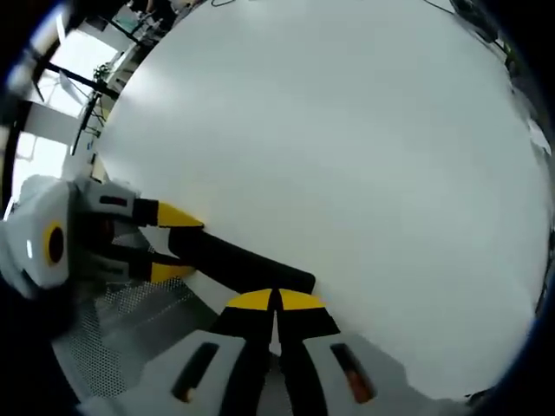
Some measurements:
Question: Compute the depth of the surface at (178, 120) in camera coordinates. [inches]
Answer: 8.1 in

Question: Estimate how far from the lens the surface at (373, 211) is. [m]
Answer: 0.120 m

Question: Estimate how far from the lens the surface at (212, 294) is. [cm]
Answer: 16.0 cm

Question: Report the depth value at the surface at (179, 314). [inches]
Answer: 6.5 in

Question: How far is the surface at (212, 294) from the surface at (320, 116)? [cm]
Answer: 19.4 cm

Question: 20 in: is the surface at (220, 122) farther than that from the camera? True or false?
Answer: False

